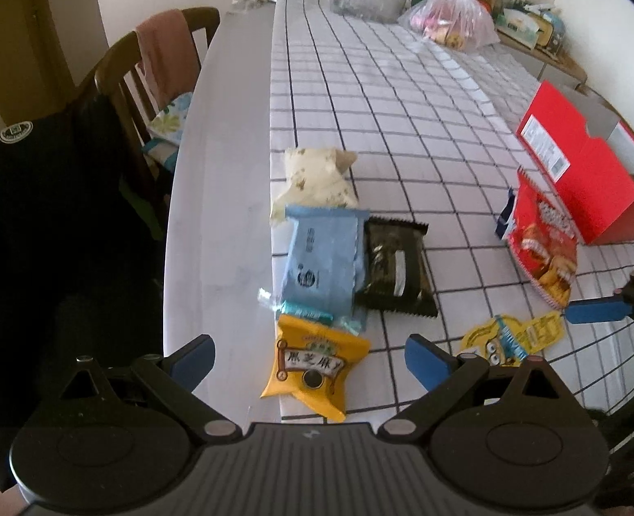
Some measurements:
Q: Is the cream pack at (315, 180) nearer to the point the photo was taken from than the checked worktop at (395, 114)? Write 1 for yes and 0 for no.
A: 1
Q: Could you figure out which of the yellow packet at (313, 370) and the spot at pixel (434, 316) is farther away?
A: The spot at pixel (434, 316).
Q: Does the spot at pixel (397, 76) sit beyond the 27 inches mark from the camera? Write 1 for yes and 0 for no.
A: 0
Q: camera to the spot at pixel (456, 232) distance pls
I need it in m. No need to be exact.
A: Around 0.25 meters.
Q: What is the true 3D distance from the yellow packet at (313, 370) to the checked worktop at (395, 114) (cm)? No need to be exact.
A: Around 31 centimeters.
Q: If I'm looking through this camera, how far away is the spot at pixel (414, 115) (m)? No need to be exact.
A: Around 0.34 meters.
